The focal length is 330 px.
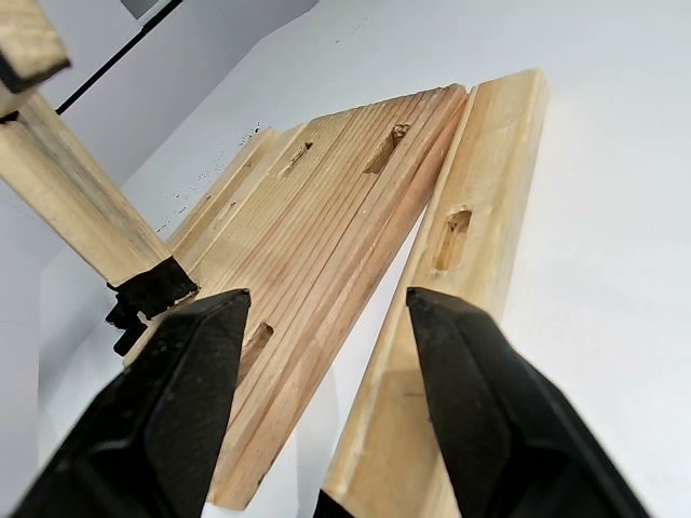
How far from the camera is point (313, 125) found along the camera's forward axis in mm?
281

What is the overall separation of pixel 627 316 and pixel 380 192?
0.384 ft

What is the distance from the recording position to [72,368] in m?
0.322

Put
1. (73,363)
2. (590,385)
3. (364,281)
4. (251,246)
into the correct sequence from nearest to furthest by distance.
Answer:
(590,385) < (364,281) < (251,246) < (73,363)

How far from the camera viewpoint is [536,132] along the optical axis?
159mm

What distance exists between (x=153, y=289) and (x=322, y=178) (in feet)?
0.453

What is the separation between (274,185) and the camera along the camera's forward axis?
26.1 cm

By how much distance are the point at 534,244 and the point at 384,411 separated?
9.0 cm

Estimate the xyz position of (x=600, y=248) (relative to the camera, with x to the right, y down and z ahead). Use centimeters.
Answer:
(9.5, -1.0, 12.0)

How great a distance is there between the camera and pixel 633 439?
8.9 centimetres

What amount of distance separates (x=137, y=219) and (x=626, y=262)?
0.258m

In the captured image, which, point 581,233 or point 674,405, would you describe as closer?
point 674,405

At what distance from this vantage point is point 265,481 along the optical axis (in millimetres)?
139

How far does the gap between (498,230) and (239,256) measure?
16.7 cm

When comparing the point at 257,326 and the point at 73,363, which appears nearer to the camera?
the point at 257,326

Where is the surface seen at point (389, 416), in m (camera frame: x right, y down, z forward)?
(0.016, 0.047, 0.111)

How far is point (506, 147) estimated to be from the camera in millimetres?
153

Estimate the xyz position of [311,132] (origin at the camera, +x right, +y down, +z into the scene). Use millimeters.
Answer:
(-25, -122, 276)

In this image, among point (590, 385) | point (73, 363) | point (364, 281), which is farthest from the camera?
point (73, 363)

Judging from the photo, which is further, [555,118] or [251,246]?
[251,246]

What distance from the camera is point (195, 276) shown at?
0.253m

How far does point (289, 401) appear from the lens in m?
0.145

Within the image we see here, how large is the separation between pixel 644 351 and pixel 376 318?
3.75 inches
